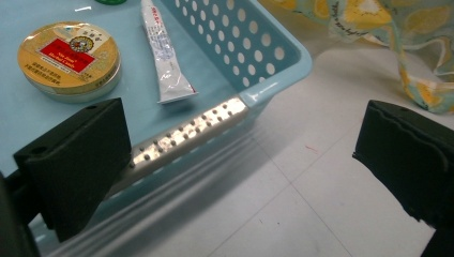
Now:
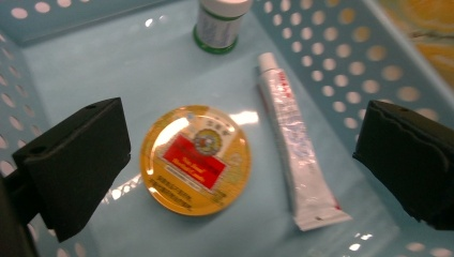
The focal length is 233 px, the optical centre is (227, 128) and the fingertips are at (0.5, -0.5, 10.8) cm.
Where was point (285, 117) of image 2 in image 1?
[153, 35]
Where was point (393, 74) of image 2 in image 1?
out of view
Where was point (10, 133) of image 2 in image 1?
out of view
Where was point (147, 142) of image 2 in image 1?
[26, 42]
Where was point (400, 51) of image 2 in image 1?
out of view
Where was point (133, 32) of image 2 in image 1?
out of view
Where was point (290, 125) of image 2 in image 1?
[157, 40]
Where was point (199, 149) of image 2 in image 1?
[74, 48]
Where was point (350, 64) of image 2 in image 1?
out of view
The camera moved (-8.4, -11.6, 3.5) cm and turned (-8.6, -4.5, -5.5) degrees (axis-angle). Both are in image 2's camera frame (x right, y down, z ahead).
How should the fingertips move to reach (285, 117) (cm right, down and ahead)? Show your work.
In image 1: (153, 35)
Lens distortion: small
Corrected for the turn = (153, 35) rotated by (8.6, 4.5, 5.5) degrees = (179, -12)
Disparity in y = -12 - 117 = -129 px
Pixels from centre = -12 - 128 = -140 px
Depth = (focal length × move down - pixels from centre × move ahead) / disparity = (233 × (-11.6) - (-140) × 3.5) / (-129) = (-2702.8 - (-490)) / (-129) = -2212.8 / (-129) = 17.2 cm
Right of the camera = (x - centre x) × depth / focal length = (285 - 227) × 17.2 / 233 = 4.3 cm
Down from the camera = (y - centre y) × depth / focal length = (117 - 128) × 17.2 / 233 = -0.8 cm
Offset = (right, down, depth) - fingertips = (4.3, -0.8, 17.2) - (0.5, -0.5, 10.8) = (3.8, -0.3, 6.4) cm
Between the fingers? no
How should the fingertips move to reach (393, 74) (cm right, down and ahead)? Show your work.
In image 1: out of view, so can't triangulate
Depth ≈ 13.4 cm
Right of the camera ≈ 9.7 cm
Down from the camera ≈ -3.2 cm
Offset = (right, down, depth) - fingertips = (9.7, -3.2, 13.4) - (0.5, -0.5, 10.8) = (9.2, -2.7, 2.6) cm
Between the fingers? no
